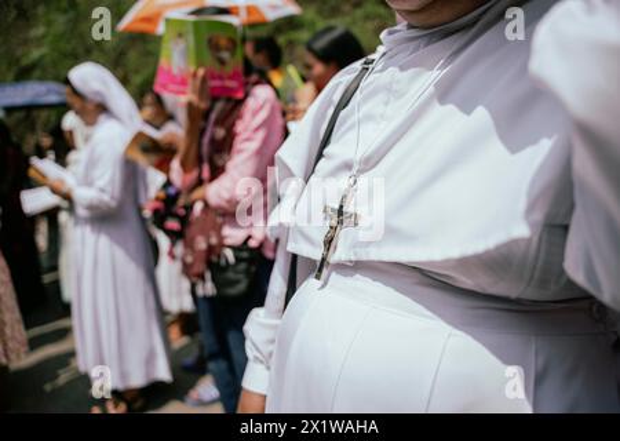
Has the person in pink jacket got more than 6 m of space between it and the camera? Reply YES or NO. NO
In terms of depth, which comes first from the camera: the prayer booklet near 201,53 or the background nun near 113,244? prayer booklet
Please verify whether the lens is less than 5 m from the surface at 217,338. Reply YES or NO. YES
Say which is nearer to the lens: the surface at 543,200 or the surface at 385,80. surface at 543,200
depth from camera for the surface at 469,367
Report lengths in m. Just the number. 2.14
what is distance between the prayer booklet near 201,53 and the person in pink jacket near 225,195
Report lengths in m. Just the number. 0.54
